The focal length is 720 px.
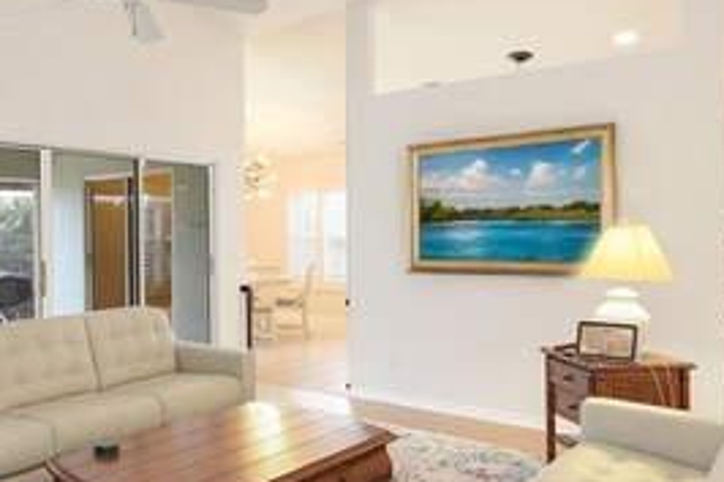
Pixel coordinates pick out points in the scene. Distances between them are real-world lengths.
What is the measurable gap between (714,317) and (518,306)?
43.4 inches

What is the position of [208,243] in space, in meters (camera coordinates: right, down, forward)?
(-1.43, 0.02, 6.35)

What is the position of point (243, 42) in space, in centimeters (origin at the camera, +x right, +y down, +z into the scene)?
(-115, -186, 659)

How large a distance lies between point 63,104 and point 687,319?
167 inches

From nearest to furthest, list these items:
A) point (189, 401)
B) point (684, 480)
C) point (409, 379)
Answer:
point (684, 480), point (189, 401), point (409, 379)

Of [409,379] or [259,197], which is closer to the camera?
[409,379]

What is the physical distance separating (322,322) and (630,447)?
7503mm

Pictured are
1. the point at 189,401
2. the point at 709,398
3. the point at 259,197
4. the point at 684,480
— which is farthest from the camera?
the point at 259,197

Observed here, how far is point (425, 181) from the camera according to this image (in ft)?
17.9

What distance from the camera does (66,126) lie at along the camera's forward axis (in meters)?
4.93

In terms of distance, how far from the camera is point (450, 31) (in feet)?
20.4

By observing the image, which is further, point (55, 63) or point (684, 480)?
point (55, 63)

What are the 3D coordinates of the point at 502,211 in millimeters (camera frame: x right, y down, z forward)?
(873, -210, 5171)

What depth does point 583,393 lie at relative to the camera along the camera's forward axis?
3.90 m

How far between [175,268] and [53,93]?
1958 millimetres

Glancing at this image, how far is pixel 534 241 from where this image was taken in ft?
16.6

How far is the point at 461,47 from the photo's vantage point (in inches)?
259

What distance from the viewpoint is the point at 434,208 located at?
5423 millimetres

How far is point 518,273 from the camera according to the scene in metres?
5.14

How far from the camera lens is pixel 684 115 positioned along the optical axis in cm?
462

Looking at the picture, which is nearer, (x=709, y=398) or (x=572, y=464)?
(x=572, y=464)

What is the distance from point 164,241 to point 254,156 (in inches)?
171

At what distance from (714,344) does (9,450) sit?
12.7ft
